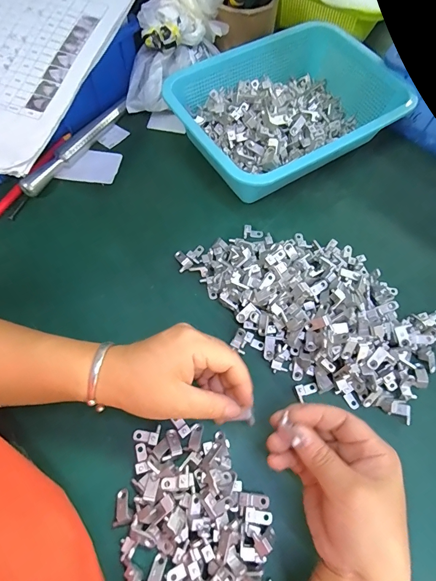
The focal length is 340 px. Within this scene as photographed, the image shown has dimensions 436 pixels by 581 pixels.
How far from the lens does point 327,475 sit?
0.222 meters

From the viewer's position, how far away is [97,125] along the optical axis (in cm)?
43.1

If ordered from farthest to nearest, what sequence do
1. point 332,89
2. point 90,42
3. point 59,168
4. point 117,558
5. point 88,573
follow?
point 332,89
point 59,168
point 90,42
point 117,558
point 88,573

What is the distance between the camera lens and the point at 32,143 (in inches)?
12.38

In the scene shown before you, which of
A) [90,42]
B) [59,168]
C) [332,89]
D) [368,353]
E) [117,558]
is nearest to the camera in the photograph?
[117,558]

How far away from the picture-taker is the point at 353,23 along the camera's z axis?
1.556ft

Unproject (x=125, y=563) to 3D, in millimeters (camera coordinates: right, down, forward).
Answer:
(-71, 208, 256)

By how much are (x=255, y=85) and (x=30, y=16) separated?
25.2 centimetres

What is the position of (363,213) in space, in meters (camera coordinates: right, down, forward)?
(0.180, -0.095, 0.416)

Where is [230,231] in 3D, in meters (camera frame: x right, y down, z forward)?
(0.014, -0.069, 0.391)

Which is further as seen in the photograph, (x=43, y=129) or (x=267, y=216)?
(x=267, y=216)

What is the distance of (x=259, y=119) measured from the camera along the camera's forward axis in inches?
14.02

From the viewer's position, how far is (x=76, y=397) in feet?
0.814

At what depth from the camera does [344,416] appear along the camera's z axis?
9.59 inches

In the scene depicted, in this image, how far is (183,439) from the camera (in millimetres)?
296

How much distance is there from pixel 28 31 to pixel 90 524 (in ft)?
1.575

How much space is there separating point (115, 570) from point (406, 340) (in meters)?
0.312

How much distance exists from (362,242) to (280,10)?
37.2 centimetres

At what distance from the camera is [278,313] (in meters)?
0.322

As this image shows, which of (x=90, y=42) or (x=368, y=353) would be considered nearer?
(x=368, y=353)

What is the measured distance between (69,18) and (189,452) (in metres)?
0.456

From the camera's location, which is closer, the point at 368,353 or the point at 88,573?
the point at 88,573

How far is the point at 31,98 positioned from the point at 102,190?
0.112 metres
